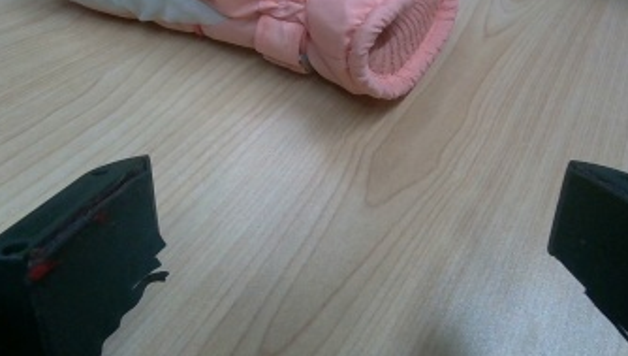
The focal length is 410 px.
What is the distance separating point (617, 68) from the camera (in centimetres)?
19.6

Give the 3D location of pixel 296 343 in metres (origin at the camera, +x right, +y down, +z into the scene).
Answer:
(-0.005, 0.045, 0.114)

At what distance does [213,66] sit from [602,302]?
166 mm

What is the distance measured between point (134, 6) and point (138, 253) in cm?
15.4

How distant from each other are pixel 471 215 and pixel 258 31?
0.371 feet

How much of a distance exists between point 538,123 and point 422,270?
91 mm

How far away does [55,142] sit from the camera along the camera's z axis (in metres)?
0.155

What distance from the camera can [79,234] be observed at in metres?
0.066

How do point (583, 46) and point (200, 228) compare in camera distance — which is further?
point (583, 46)

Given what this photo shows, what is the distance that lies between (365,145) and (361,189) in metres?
0.021

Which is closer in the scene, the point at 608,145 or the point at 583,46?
the point at 608,145

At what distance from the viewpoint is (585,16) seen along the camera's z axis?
0.740 ft

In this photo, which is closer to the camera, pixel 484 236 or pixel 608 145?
pixel 484 236

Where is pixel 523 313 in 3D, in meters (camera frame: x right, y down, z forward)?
(0.062, 0.040, 0.121)

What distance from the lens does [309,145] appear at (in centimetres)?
15.8

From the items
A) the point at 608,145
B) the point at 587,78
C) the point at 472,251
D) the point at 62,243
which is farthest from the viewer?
the point at 587,78

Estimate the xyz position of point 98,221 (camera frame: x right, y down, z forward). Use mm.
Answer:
(-37, 7, 71)

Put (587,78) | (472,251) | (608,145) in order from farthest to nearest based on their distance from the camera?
(587,78), (608,145), (472,251)

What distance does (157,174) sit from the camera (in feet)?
0.484

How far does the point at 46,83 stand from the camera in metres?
0.176

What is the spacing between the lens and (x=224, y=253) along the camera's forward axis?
0.130 meters

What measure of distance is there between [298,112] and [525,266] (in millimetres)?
100

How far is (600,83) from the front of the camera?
0.189m
